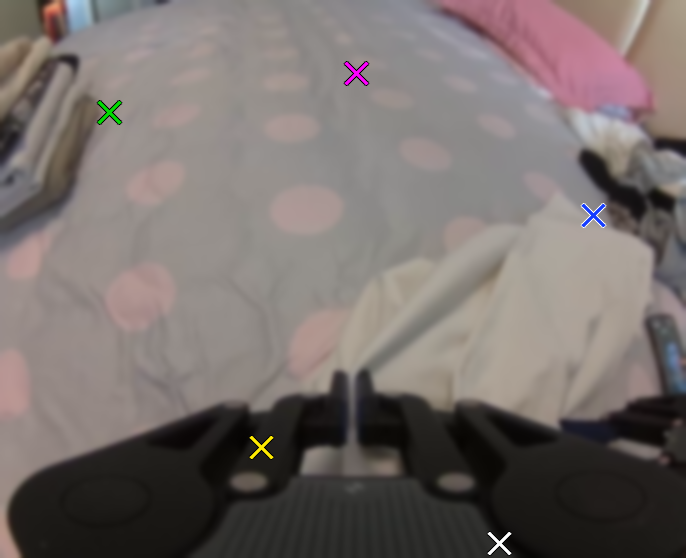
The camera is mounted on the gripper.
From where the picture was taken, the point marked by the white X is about 0.040m away.
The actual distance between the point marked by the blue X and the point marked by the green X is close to 0.767m.
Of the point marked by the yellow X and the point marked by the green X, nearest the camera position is the point marked by the yellow X.
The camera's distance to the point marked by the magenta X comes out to 0.547m.
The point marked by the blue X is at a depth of 0.417m.
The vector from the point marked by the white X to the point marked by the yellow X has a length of 0.053m.
